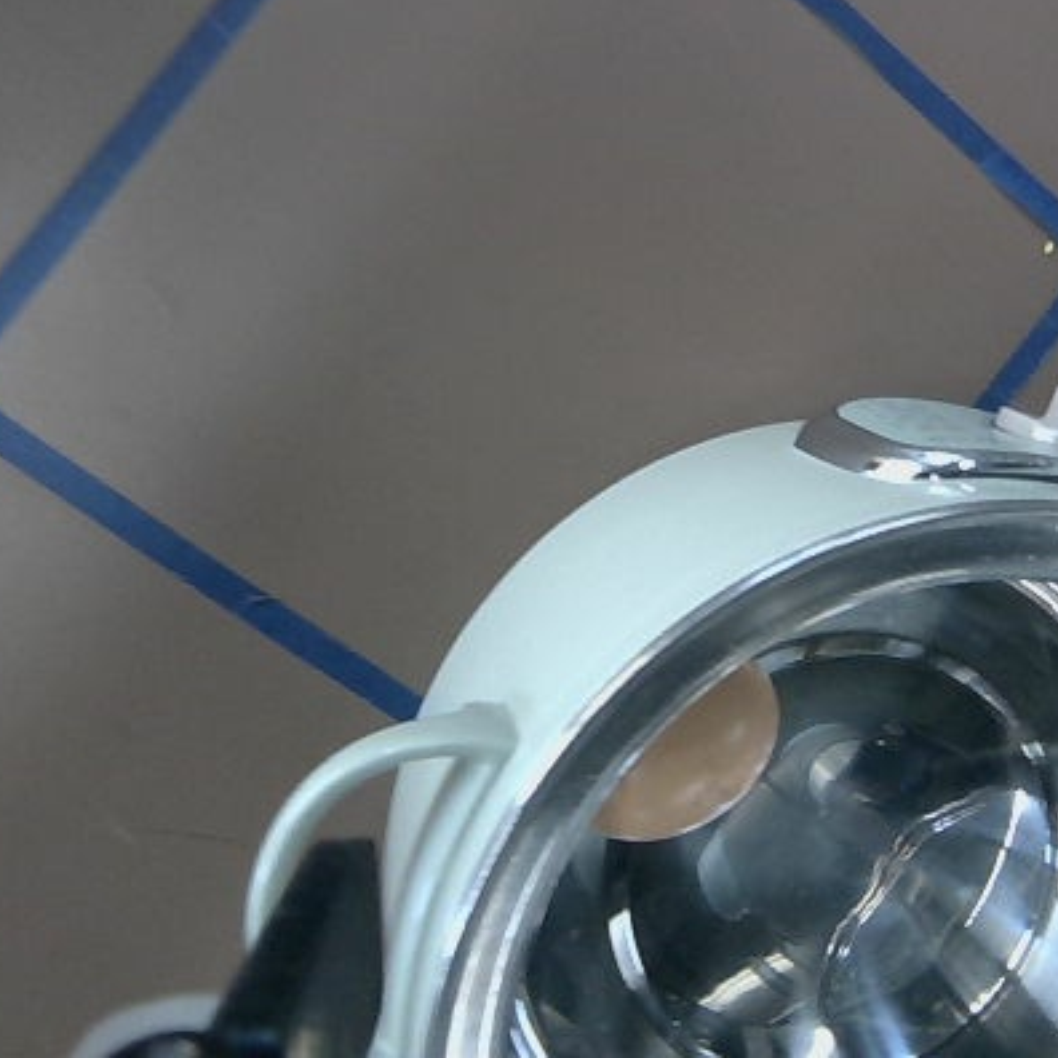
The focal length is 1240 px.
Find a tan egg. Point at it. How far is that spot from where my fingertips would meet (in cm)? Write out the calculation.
Where the fingertips would meet: at (746, 864), depth ≈ 16.0 cm
Tan egg: at (701, 765), depth ≈ 31.0 cm
Ahead = object depth - fingertip depth = 31.0 - 16.0 = 15.0 cm
Right of the fingertips ≈ 0.0 cm
Down from the fingertips ≈ 2.9 cm
Straight-line distance = sqrt(ahead^2 + right^2 + down^2) = sqrt(15.0^2 + 0.0^2 + 2.9^2) = 15.3 cm
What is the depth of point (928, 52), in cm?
36.8
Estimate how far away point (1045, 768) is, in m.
0.353
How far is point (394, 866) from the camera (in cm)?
25.2
